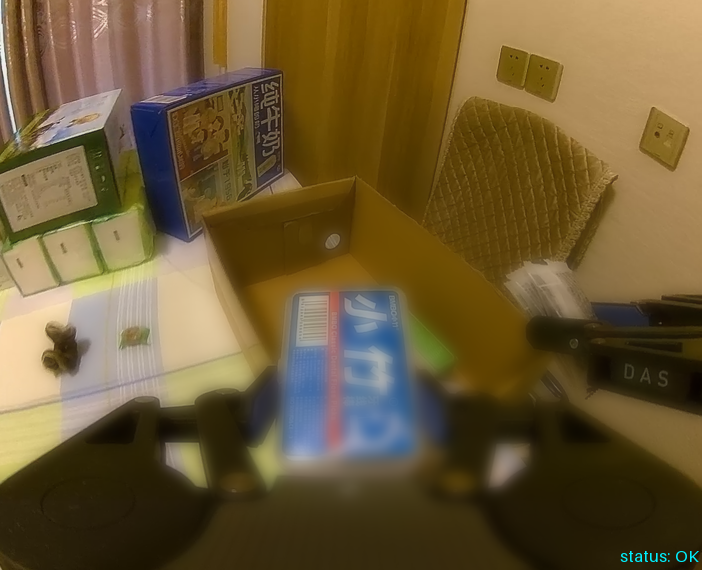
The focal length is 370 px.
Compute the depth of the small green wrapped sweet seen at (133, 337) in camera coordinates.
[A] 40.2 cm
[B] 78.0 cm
[A] 40.2 cm
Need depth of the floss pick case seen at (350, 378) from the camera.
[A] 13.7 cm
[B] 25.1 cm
[A] 13.7 cm
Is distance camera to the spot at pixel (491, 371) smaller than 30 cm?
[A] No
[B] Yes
[A] No
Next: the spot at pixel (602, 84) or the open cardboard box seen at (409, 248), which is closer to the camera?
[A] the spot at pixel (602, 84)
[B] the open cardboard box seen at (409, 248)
[B] the open cardboard box seen at (409, 248)
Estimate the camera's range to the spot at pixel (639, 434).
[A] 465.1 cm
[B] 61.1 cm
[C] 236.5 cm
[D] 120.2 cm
[B] 61.1 cm
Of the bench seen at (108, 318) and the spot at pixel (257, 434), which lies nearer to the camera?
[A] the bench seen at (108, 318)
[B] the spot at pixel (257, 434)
[B] the spot at pixel (257, 434)
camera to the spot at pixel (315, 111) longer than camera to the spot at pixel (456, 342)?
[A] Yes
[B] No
[A] Yes
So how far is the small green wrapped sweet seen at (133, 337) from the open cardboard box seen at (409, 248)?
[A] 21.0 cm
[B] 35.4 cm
[B] 35.4 cm
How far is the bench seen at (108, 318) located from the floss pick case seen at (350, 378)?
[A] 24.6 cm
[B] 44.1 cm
[B] 44.1 cm
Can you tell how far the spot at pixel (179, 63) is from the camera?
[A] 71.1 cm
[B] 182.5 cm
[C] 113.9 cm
[C] 113.9 cm
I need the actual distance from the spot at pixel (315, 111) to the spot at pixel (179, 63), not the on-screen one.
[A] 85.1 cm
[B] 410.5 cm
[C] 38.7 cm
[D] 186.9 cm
[A] 85.1 cm
